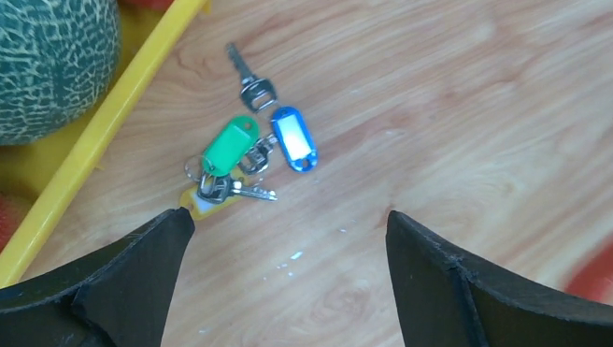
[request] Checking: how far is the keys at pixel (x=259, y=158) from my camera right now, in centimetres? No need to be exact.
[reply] Its depth is about 28 cm.
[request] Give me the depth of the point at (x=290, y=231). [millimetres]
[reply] That's 285 mm.
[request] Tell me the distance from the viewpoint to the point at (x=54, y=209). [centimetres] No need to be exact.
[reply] Close to 19 cm.
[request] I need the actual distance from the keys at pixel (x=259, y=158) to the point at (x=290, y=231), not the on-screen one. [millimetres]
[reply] About 56 mm apart.
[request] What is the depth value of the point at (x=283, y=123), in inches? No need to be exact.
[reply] The camera is 11 in from the point at (x=283, y=123).
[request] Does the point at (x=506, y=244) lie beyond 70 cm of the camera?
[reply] no
